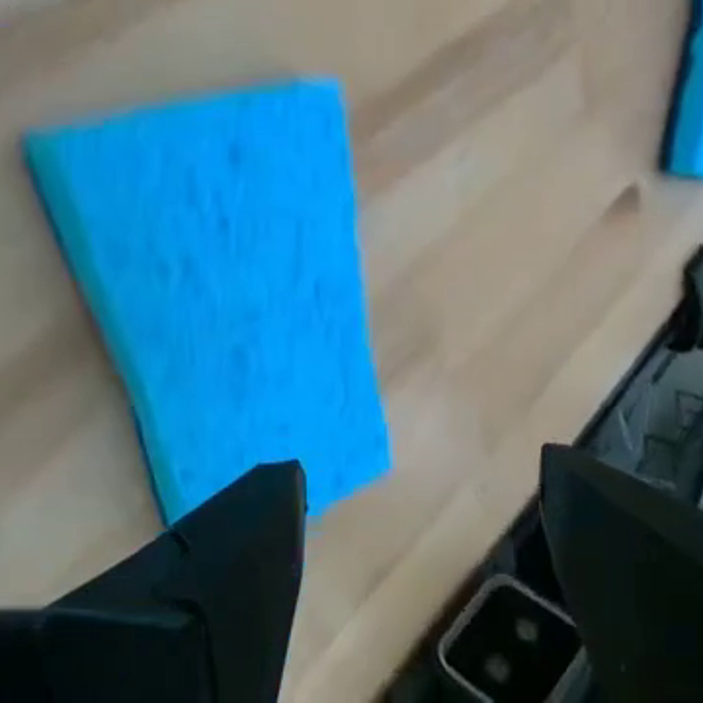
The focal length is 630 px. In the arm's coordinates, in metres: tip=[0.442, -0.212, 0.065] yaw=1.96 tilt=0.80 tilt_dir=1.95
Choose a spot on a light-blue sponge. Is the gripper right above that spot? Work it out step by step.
Light-blue sponge: at (200, 196)
Going straight down, the gripper lands at: (264, 397)
Offset right in the image ≈ -0.010 m
Offset up in the image ≈ 0.043 m
Image right, in the arm's axes = (cos(yaw), sin(yaw)) = (cos(1.96), sin(1.96)) = (-0.379, 0.925)
Image up, in the arm's axes = (-sin(yaw), cos(yaw)) = (-0.925, -0.379)
Move = offset right × image right + offset up × image up = -0.010 × (-0.379, 0.925) + 0.043 × (-0.925, -0.379) = (-0.036, -0.026) m
New position = tip + move = (0.442, -0.212) + (-0.036, -0.026) = (0.406, -0.238) m
Distance to move = √((-0.036)² + (-0.026)²) = 0.044 m
Lined up (within 0.02 m)? 0.044 ≥ 0.02, so no
